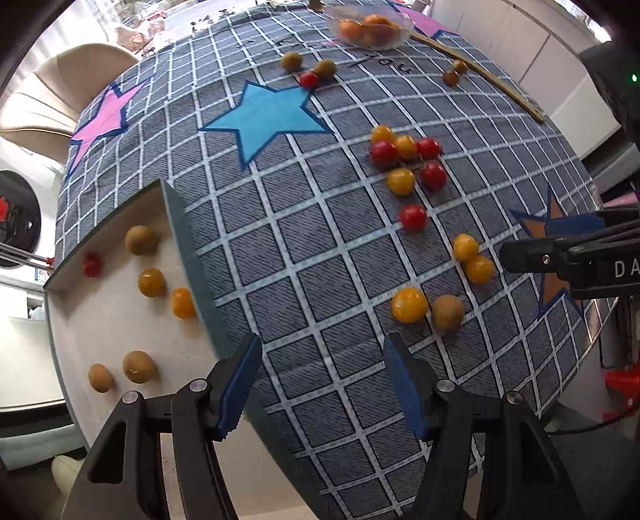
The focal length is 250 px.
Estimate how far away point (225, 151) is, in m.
0.194
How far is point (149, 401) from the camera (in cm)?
6.4
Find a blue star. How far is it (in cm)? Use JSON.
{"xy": [265, 113], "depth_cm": 20.2}
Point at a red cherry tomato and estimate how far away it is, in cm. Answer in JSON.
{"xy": [432, 174], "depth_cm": 16.7}
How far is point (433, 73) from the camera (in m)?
0.217
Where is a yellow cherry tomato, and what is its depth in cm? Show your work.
Position in the image: (410, 306)
Opposite edges: (403, 288), (414, 322)
Span in the image = √((414 − 403)² + (322 − 288)²) = 36 px
True span ≈ 2.3 cm
Distance from the camera = focal length × true span / span in the image = 250 × 2.3 / 36 = 16.0 cm
